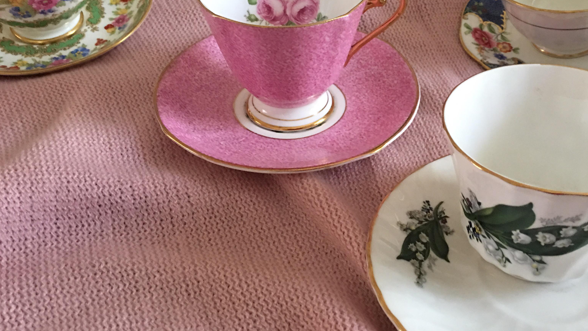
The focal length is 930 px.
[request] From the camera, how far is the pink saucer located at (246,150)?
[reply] approximately 45.7 cm
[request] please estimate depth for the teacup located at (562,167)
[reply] approximately 43.8 cm
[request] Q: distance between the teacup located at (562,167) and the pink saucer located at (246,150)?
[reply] approximately 15.2 cm
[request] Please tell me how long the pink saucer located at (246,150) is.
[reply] approximately 13.3 cm
